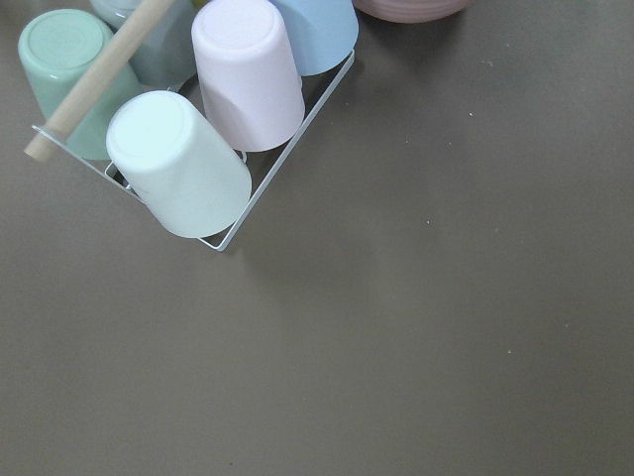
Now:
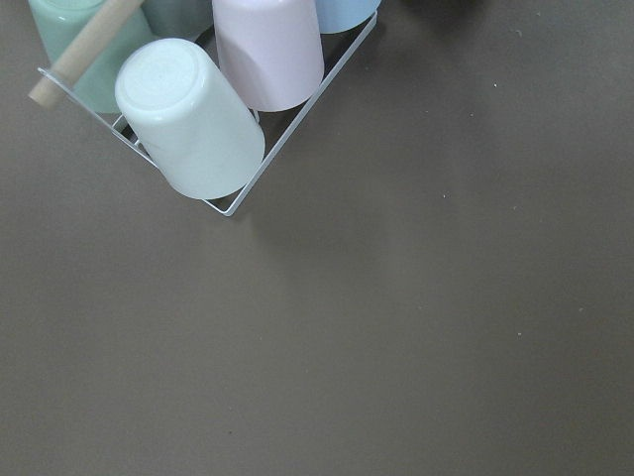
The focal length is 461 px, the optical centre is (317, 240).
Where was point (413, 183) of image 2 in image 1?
[397, 211]
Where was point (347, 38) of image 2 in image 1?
[326, 78]
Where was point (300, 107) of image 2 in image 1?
[284, 145]
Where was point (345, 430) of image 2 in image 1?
[343, 458]
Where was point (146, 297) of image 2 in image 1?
[142, 334]
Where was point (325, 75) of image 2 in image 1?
[306, 114]
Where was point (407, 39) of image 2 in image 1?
[384, 74]
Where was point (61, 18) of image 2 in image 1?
[53, 76]
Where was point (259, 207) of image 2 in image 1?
[249, 241]
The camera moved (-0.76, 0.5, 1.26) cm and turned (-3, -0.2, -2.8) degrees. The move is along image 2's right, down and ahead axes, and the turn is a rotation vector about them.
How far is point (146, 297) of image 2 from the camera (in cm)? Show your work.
Same point in image 1: (142, 334)
Lens distortion: small
With the camera's turn undone = (142, 334) rotated by (3, 0.2, 2.8) degrees = (142, 301)
Parallax in x = 142 − 146 = -4 px, too small to triangulate
Depth ≈ 40.0 cm
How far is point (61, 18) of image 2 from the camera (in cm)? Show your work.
Same point in image 1: (53, 76)
Lens distortion: small
With the camera's turn undone = (53, 76) rotated by (3, 0.2, 2.8) degrees = (59, 36)
Parallax in y = 36 − 18 = 18 px
Pixels from centre = 36 − 240 = -204 px
Depth = (focal length × move down − pixels from centre × move ahead) / parallax = (461 × 0.5 − (-204) × 1.26) / 18 = (230.5 − (-257.04)) / 18 = 487.54 / 18 = 27.1 cm
